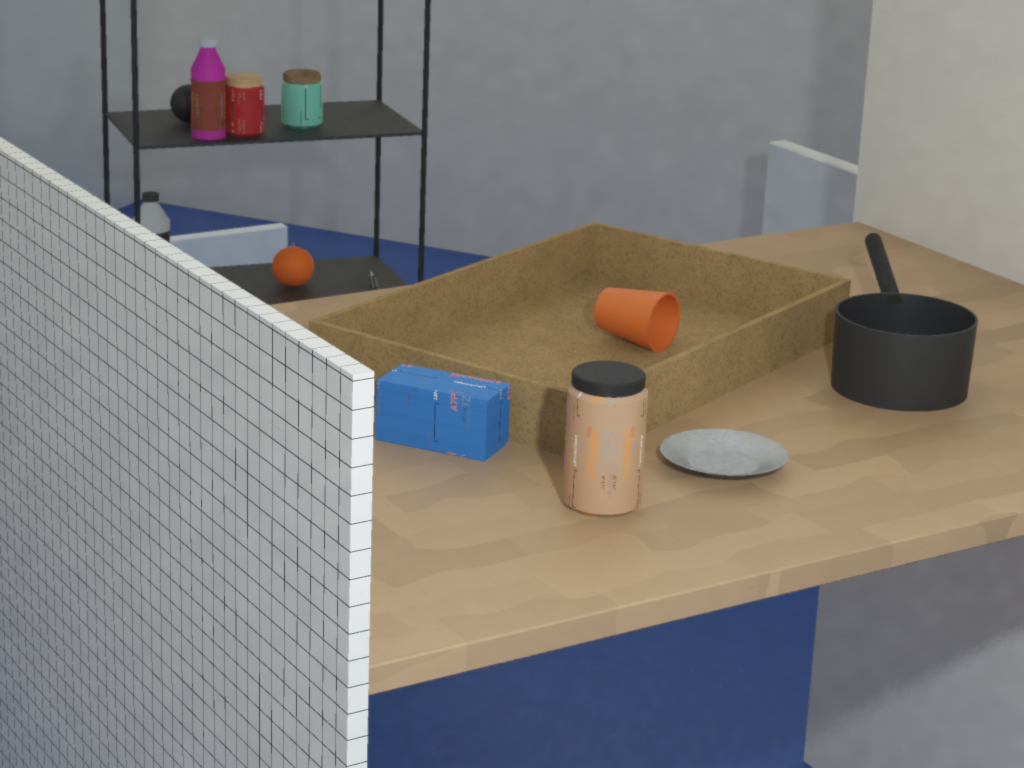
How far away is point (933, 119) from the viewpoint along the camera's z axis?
329.3 centimetres

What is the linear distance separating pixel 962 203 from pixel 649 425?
90.7cm

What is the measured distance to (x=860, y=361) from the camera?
8.779 ft

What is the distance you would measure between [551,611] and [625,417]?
0.264m

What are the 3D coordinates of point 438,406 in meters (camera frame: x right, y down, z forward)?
(-0.080, 0.025, 2.470)

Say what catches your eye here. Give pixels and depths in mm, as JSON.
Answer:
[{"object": "cup", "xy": [639, 316], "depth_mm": 2802}, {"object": "box", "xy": [443, 412], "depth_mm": 2470}]

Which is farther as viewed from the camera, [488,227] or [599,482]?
[488,227]

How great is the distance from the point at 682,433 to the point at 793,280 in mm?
499

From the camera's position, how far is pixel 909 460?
8.269 ft

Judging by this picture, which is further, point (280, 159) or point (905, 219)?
point (280, 159)

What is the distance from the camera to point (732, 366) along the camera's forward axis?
2702 mm

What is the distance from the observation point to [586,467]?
231.3 centimetres

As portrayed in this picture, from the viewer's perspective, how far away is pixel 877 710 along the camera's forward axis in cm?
360.6

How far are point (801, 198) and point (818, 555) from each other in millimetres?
2542

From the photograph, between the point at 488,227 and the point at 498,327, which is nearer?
the point at 498,327

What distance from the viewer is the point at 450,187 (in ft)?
21.433

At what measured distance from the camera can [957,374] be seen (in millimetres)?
2677

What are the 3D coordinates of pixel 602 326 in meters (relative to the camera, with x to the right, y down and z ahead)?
(0.114, -0.073, 2.854)
